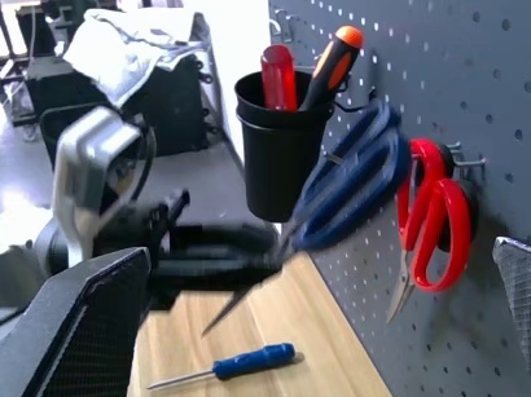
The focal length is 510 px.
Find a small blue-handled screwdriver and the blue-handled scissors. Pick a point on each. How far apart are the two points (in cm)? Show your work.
Small blue-handled screwdriver: pixel (273, 356), depth ≈ 52.5 cm
Blue-handled scissors: pixel (354, 179), depth ≈ 25.8 cm
Offset in the image plane ≈ 16.4 cm
Depth offset = 52.5 - 25.8 = 26.7 cm
Total distance = sqrt(offset in the image plane^2 + depth offset^2) = sqrt(16.4^2 + 26.7^2) = 31.3 cm
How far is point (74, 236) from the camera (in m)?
0.282
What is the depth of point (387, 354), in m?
0.489
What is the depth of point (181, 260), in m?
0.332
